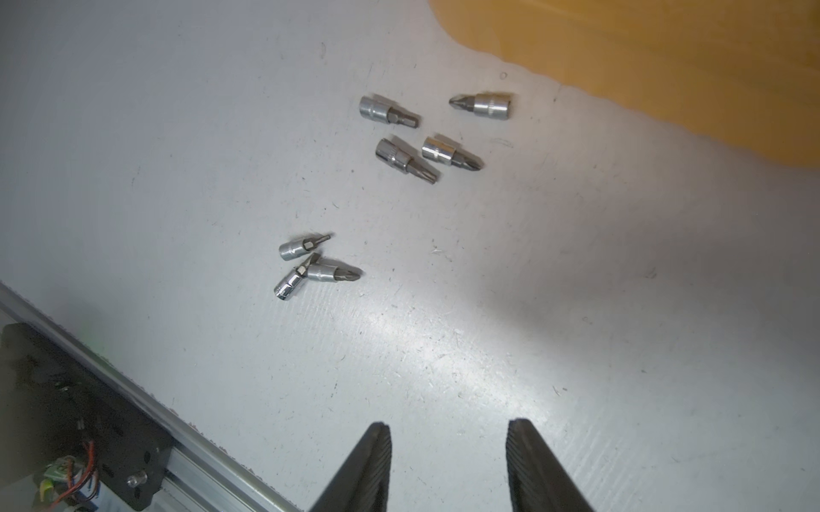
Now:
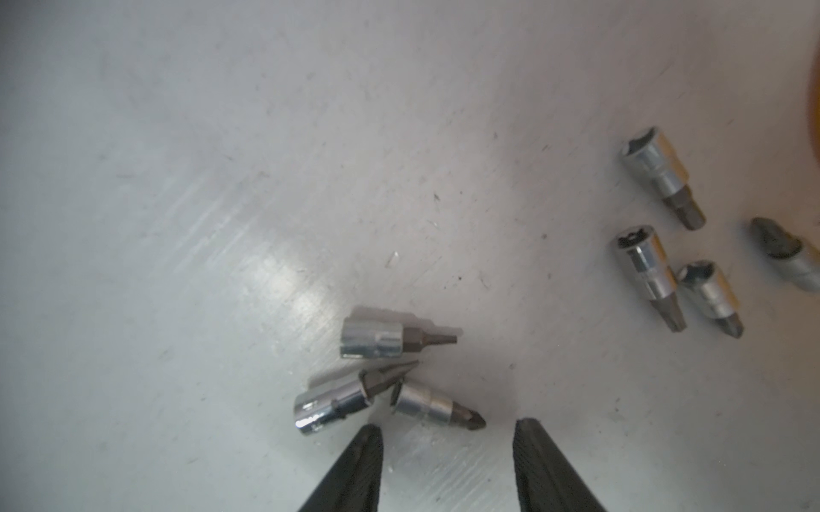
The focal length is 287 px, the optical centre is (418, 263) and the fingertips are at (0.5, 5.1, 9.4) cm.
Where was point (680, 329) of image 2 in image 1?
[437, 179]
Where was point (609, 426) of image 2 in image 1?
[435, 258]
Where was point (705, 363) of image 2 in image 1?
[477, 194]
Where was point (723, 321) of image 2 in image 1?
[453, 162]
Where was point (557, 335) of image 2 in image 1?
[378, 215]
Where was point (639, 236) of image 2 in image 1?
[379, 145]
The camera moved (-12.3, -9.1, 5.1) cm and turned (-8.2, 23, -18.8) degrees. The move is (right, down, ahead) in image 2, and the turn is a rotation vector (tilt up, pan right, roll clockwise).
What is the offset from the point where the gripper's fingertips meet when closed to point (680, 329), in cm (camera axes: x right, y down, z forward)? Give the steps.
In image 1: (437, 179)
Lens distortion: small
With the camera's turn undone = (437, 179) rotated by (8.2, -23, 18.8) degrees = (355, 120)
Shift in x = 355 − 680 = -325 px
Pixels from centre = 355 − 418 = -63 px
Depth = (focal length × move right − pixels from centre × move ahead) ÷ shift = (287 × (-12.3) − (-63) × 5.1) ÷ (-325) = (-3530.1 − (-321.3)) ÷ (-325) = -3208.8 ÷ (-325) = 9.9 cm
Right of the camera ≈ 9.0 cm
Down from the camera ≈ 2.1 cm
From the fingertips = (right, down, depth) − fingertips = (9.0, 2.1, 9.9) − (0.5, 5.1, 9.4) = (8.5, -3.0, 0.5) cm
Would closing now pinch that exact spot? no
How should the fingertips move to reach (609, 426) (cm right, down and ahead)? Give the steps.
In image 1: (435, 258)
Lens distortion: small
With the camera's turn undone = (435, 258) rotated by (8.2, -23, 18.8) degrees = (325, 202)
Shift in x = 325 − 609 = -284 px
Pixels from centre = 325 − 418 = -93 px
Depth = (focal length × move right − pixels from centre × move ahead) ÷ shift = (287 × (-12.3) − (-93) × 5.1) ÷ (-284) = (-3530.1 − (-474.3)) ÷ (-284) = -3055.8 ÷ (-284) = 10.8 cm
Right of the camera ≈ 7.2 cm
Down from the camera ≈ 5.7 cm
From the fingertips = (right, down, depth) − fingertips = (7.2, 5.7, 10.8) − (0.5, 5.1, 9.4) = (6.7, 0.6, 1.4) cm
Would closing now pinch that exact spot? no
